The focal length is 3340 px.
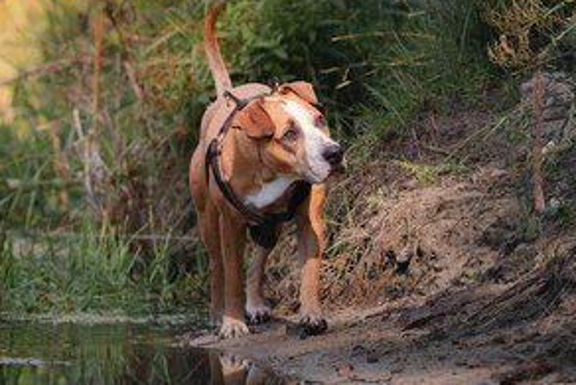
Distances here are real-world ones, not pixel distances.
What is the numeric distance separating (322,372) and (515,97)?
12.2 feet

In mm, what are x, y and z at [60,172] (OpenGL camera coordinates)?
(-1537, 133, -22491)

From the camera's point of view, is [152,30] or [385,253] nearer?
[385,253]

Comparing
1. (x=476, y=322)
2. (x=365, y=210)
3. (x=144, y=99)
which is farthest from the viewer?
(x=144, y=99)

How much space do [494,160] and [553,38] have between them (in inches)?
48.3

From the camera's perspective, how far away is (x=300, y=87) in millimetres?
16315

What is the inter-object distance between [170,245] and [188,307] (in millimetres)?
1133

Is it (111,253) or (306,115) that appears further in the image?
(111,253)

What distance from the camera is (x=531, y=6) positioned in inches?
684

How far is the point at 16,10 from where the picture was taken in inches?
1516

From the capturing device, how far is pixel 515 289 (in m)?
15.2

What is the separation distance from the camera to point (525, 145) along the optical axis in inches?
673

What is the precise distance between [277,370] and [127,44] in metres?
7.68

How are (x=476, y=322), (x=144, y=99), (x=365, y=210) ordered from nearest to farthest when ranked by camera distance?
(x=476, y=322), (x=365, y=210), (x=144, y=99)

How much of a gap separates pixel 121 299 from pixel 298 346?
3629 mm

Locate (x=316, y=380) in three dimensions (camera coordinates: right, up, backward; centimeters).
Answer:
(12, -81, -1438)

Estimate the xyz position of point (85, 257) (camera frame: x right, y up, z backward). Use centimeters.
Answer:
(-120, -39, -1979)

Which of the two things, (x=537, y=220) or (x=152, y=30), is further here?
(x=152, y=30)

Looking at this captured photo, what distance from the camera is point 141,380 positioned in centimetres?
1449

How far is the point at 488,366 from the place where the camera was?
13771 mm

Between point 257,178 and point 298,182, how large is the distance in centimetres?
24

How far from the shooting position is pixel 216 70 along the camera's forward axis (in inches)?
681

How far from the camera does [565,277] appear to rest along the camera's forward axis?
47.9 feet
